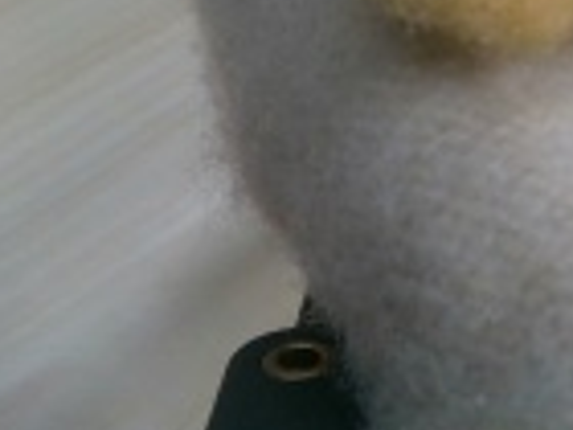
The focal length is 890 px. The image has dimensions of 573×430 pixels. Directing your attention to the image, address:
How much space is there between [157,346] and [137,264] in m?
0.022

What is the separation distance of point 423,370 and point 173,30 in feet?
0.685

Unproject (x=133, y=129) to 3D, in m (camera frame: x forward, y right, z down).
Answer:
(0.249, -0.040, -0.023)

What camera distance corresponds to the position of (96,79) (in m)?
0.255

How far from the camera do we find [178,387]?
0.222m

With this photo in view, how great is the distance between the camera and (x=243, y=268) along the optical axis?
235 mm

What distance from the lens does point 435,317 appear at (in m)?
0.068

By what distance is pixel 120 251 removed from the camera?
235mm

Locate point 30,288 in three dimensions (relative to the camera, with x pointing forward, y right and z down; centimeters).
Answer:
(23.0, -5.9, 1.7)

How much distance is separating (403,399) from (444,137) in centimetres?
2.2

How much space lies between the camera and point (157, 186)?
0.243 metres

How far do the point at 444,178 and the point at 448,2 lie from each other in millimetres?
13

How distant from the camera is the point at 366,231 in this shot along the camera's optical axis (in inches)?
2.79

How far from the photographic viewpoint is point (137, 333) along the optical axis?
0.226m

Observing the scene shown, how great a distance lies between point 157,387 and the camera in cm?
22.1

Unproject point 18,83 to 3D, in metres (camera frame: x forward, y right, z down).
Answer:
(0.253, -0.070, -0.035)

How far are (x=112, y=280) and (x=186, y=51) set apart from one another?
0.231ft
